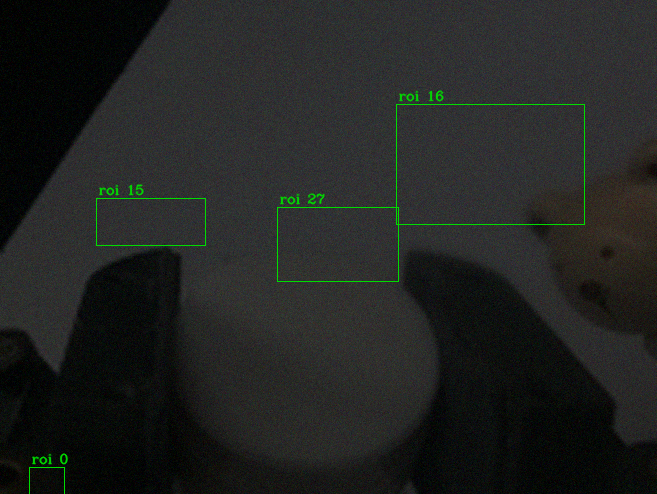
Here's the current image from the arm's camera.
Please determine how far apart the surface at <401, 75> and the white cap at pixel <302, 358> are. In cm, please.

About 29.0cm, straight-line.

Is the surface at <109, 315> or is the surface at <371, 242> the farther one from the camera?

The surface at <371, 242> lies farther out.

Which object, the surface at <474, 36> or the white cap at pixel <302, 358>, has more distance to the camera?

The surface at <474, 36> is the more distant one.

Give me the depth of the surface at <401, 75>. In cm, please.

It's about 36.9cm away.

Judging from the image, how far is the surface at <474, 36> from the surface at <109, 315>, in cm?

Around 29.0cm.

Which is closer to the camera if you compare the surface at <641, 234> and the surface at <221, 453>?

The surface at <221, 453> is the nearer one.

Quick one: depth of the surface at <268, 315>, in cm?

9.5cm or so.

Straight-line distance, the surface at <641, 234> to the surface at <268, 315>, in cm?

The distance is about 6.9cm.

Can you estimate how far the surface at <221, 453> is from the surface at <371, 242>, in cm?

Approximately 24.6cm.

